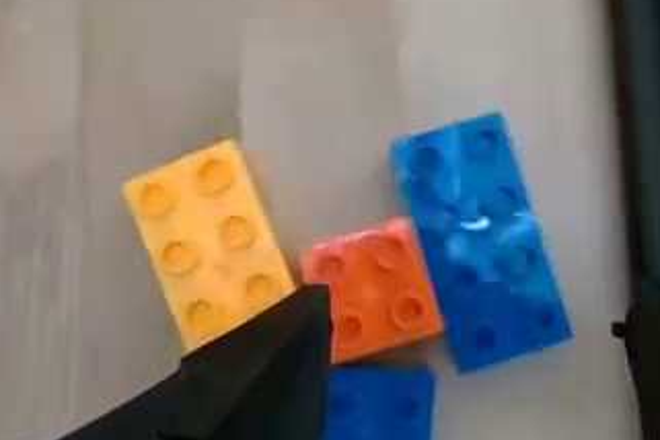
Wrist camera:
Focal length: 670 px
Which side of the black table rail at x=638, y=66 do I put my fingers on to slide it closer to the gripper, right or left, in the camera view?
right
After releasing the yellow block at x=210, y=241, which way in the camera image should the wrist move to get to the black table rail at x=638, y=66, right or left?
right
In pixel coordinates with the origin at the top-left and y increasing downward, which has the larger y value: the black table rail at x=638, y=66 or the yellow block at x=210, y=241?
the yellow block
